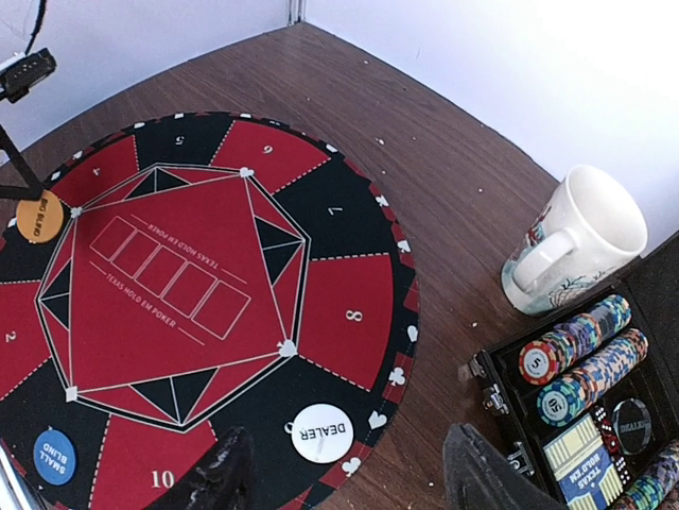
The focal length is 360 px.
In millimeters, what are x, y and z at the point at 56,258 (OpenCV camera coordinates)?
(-305, 8, 298)

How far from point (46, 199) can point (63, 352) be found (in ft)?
0.46

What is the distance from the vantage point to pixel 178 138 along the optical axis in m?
0.41

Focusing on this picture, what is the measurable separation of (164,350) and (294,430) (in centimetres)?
12.7

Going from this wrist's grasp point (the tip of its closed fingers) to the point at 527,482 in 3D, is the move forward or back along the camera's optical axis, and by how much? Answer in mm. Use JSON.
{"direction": "back", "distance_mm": 33}

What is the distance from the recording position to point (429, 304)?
0.33 meters

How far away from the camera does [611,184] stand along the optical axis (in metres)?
0.26

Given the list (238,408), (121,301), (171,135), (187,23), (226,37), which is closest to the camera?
(238,408)

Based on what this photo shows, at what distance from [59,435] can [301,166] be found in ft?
1.21

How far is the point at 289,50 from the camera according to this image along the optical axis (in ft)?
1.81

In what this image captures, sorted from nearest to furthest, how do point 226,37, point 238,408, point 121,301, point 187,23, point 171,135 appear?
point 238,408 → point 121,301 → point 171,135 → point 187,23 → point 226,37

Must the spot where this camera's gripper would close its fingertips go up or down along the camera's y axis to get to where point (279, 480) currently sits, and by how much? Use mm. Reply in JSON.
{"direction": "down", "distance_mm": 116}

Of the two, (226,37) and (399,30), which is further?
(226,37)

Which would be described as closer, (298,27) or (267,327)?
(267,327)

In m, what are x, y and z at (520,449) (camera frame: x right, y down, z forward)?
(0.140, 0.158, 0.234)

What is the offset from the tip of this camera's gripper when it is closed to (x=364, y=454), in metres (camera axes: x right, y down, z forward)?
(0.014, 0.102, 0.157)

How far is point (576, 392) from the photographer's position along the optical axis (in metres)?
0.25

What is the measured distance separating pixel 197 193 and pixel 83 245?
0.458 ft

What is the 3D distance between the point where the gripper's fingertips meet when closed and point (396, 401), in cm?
19.8

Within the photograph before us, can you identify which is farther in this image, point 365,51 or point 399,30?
point 365,51

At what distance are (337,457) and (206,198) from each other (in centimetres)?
28.0

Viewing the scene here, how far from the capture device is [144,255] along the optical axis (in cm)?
31.5

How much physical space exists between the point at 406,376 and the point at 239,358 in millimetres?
139

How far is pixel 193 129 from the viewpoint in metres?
0.42

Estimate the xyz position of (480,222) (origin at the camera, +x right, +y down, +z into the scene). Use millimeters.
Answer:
(154, -33, 389)

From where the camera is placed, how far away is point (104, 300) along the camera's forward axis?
28.5cm

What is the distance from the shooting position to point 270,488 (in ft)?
0.74
